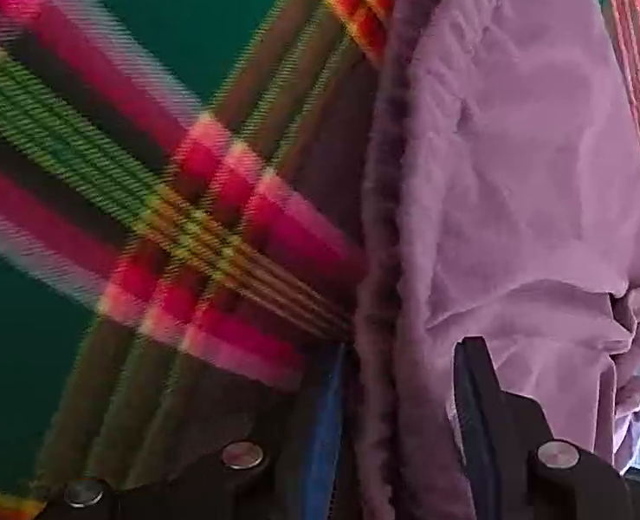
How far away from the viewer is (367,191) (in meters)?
0.118

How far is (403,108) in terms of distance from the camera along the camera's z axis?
11.5cm

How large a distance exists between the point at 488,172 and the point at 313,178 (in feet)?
0.190

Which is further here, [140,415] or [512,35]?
[512,35]

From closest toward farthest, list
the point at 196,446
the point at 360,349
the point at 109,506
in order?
1. the point at 109,506
2. the point at 196,446
3. the point at 360,349

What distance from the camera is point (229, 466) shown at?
83 mm

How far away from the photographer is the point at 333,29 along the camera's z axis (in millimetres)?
103

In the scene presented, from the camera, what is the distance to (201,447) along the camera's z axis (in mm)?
100

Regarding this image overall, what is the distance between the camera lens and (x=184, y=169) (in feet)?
0.283

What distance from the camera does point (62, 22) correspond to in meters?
0.064

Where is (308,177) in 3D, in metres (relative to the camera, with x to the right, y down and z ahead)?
(-0.002, -0.017, 0.108)

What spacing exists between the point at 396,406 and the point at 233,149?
0.068 meters

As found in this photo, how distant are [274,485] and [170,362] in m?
0.028

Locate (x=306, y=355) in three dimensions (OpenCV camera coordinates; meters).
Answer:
(-0.003, 0.021, 0.118)

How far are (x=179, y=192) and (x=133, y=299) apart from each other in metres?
0.019

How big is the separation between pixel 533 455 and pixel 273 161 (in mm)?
71

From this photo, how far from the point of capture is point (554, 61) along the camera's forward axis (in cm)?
14.9

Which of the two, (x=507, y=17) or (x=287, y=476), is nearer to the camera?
(x=287, y=476)

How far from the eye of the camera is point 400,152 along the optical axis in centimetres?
11.5

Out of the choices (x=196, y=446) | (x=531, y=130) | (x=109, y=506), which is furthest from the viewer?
(x=531, y=130)

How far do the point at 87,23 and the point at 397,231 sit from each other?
77 millimetres

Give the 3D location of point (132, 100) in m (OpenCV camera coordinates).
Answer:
(-0.030, -0.024, 0.076)
